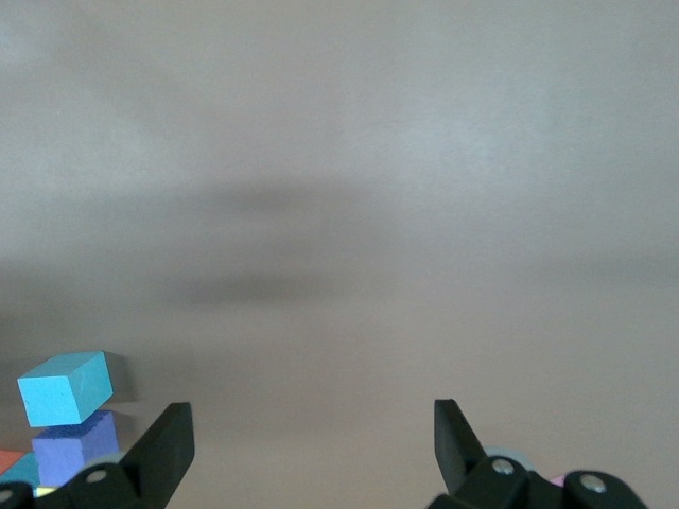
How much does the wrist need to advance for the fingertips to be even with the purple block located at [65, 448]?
10.9in
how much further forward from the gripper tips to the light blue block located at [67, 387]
10.5in
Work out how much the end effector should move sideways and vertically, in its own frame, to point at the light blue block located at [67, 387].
11.1in to the left, 4.5in down
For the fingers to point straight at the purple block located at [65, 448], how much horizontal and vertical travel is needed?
11.8in to the left, 7.5in down
